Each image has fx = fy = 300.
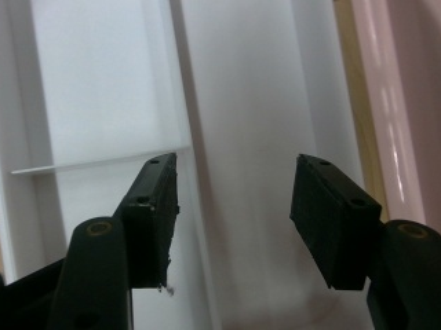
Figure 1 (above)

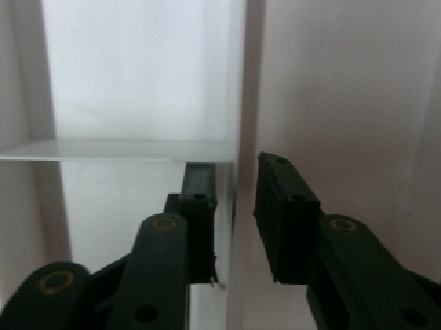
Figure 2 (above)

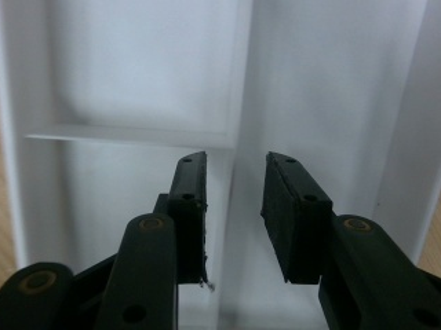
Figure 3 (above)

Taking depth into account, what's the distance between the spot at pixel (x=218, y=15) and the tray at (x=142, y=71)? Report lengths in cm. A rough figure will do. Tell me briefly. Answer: Estimated: 4cm.
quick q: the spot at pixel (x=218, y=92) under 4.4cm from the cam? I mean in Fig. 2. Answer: Nope
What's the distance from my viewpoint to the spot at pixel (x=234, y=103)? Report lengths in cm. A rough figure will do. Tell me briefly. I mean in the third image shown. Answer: Approximately 13cm.
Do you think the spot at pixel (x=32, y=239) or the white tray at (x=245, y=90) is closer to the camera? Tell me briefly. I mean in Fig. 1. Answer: The spot at pixel (x=32, y=239) is nearer.
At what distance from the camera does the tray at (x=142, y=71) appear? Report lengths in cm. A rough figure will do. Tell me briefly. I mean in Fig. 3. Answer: I'd say 12cm.
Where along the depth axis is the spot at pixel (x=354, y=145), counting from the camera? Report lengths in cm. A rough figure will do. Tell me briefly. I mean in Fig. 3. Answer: Approximately 14cm.
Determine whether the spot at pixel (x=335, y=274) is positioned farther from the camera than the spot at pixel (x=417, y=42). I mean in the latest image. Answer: Nope
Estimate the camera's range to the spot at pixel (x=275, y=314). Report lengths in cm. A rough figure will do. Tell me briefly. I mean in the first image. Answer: Close to 16cm.
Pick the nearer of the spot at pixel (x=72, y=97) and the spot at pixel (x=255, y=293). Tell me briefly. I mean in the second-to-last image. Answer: The spot at pixel (x=72, y=97), by the look of it.
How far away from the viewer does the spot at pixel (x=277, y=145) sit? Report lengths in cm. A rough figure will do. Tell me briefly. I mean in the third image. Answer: 14cm or so.
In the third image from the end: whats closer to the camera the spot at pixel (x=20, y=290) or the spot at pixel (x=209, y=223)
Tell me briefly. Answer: The closer one is the spot at pixel (x=20, y=290).
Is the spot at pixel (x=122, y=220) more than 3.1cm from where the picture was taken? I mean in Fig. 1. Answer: Yep
